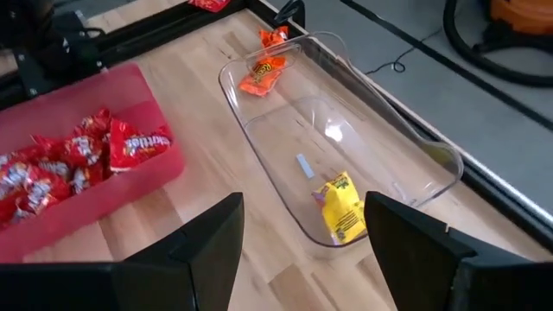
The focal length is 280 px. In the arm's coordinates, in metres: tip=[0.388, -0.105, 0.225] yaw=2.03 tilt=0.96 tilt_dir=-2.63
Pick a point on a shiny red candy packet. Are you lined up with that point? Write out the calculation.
Shiny red candy packet: at (135, 146)
Going straight down, the gripper lands at: (305, 293)
Error right in the picture ~ -0.223 m
Error up in the picture ~ 0.175 m
Picture right, in the arm's axes = (cos(yaw), sin(yaw)) = (cos(2.03), sin(2.03)) = (-0.443, 0.896)
Picture up, in the arm's axes = (-sin(yaw), cos(yaw)) = (-0.896, -0.443)
Move = error right * picture right + error up * picture up = -0.223 * (-0.443, 0.896) + 0.175 * (-0.896, -0.443) = (-0.058, -0.277) m
Goal = tip + move = (0.388, -0.105) + (-0.058, -0.277) = (0.330, -0.382) m
Length of the move = sqrt((-0.058)**2 + (-0.277)**2) = 0.283 m
Lined up (within 0.02 m)? 0.283 >= 0.02, so no
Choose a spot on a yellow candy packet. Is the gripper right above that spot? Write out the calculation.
Yellow candy packet: at (337, 197)
Going straight down, the gripper lands at: (305, 293)
Error right in the picture ~ 0.040 m
Error up in the picture ~ 0.097 m
Picture right, in the arm's axes = (cos(yaw), sin(yaw)) = (cos(2.03), sin(2.03)) = (-0.443, 0.896)
Picture up, in the arm's axes = (-sin(yaw), cos(yaw)) = (-0.896, -0.443)
Move = error right * picture right + error up * picture up = 0.040 * (-0.443, 0.896) + 0.097 * (-0.896, -0.443) = (-0.105, -0.007) m
Goal = tip + move = (0.388, -0.105) + (-0.105, -0.007) = (0.283, -0.112) m
Length of the move = sqrt((-0.105)**2 + (-0.007)**2) = 0.105 m
Lined up (within 0.02 m)? 0.105 >= 0.02, so no
